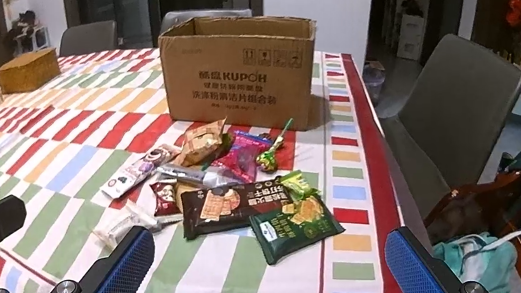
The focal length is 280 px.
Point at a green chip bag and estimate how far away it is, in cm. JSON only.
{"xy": [287, 230], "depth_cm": 26.6}
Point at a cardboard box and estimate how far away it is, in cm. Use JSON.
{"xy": [244, 71], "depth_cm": 39.4}
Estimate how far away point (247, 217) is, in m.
0.285
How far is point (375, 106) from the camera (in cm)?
212.6
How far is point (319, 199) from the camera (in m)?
0.307
